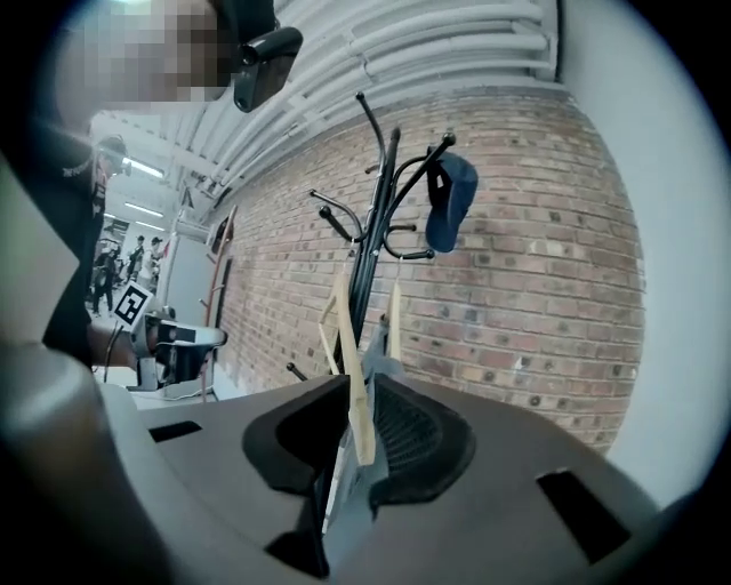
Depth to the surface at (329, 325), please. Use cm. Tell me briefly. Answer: The estimated depth of the surface at (329, 325) from the camera is 73.7cm.
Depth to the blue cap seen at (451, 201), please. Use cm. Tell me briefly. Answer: The estimated depth of the blue cap seen at (451, 201) from the camera is 31.5cm.
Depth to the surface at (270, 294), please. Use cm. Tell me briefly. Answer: The estimated depth of the surface at (270, 294) from the camera is 100.8cm.
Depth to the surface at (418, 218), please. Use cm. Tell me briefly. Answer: The estimated depth of the surface at (418, 218) from the camera is 60.8cm.
